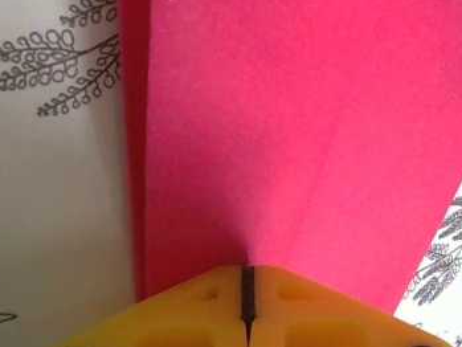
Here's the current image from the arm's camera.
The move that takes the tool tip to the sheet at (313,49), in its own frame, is 0.012 m right, 0.040 m up and 0.018 m forward.
